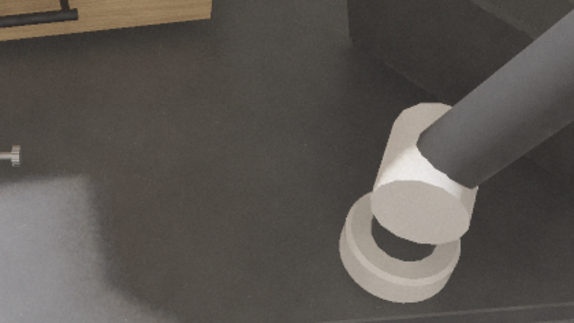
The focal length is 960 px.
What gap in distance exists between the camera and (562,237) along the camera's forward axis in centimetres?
87.3

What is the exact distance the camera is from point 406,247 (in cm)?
77.4

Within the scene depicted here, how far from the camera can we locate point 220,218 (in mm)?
830

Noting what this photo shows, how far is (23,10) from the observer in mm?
873

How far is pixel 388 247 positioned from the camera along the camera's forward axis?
30.86 inches
